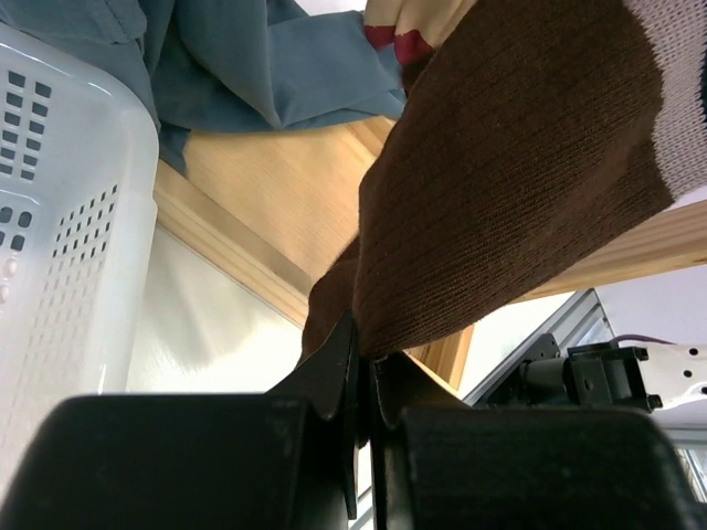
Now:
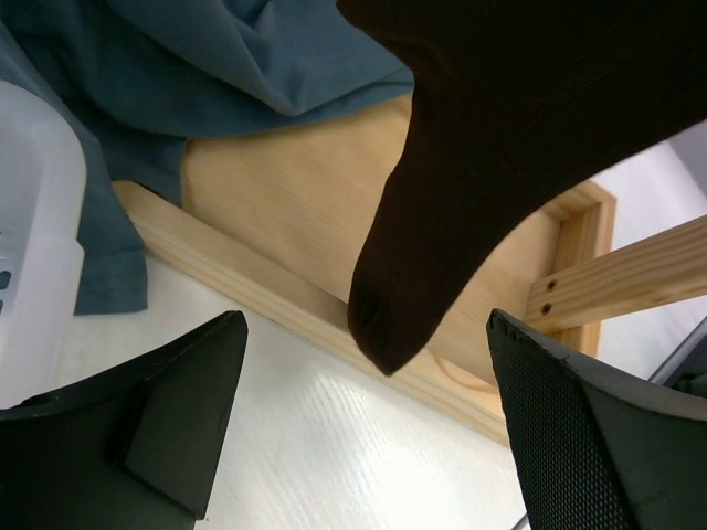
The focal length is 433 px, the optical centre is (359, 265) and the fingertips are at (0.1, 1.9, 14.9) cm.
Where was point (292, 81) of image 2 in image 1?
[280, 99]
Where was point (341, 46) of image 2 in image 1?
[319, 76]
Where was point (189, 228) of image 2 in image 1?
[196, 198]
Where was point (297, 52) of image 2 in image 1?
[286, 75]
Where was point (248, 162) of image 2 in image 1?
[231, 154]
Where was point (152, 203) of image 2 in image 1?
[171, 176]
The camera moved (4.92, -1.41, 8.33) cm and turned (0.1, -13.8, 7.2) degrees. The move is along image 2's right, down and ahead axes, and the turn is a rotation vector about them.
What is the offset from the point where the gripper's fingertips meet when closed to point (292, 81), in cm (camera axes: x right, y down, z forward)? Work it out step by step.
In image 1: (280, 99)
Lens distortion: small
Corrected for the turn = (280, 99) rotated by (-0.1, 13.8, -7.2) degrees = (365, 108)
Disparity in x = 365 - 292 = 73 px
Pixels from centre = 365 - 359 = 6 px
Depth = (focal length * move right - pixels from centre * move ahead) / disparity = (433 * 4.92 - 6 * 8.33) / 73 = (2130.36 - 49.98) / 73 = 2080.38 / 73 = 28.5 cm
Right of the camera: about -4.4 cm
Down from the camera: about -12.3 cm
Offset = (right, down, depth) - fingertips = (-4.4, -12.3, 28.5) - (0.1, 1.9, 14.9) = (-4.5, -14.2, 13.6) cm
Between the fingers? no
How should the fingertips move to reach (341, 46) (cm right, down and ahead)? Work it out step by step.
In image 1: (319, 76)
Lens distortion: small
Corrected for the turn = (319, 76) rotated by (-0.1, 13.8, -7.2) degrees = (400, 77)
Disparity in x = 400 - 341 = 59 px
Pixels from centre = 400 - 359 = 41 px
Depth = (focal length * move right - pixels from centre * move ahead) / disparity = (433 * 4.92 - 41 * 8.33) / 59 = (2130.36 - 341.53) / 59 = 1788.83 / 59 = 30.3 cm
Right of the camera: about -1.2 cm
Down from the camera: about -15.5 cm
Offset = (right, down, depth) - fingertips = (-1.2, -15.5, 30.3) - (0.1, 1.9, 14.9) = (-1.3, -17.4, 15.4) cm
Between the fingers? no
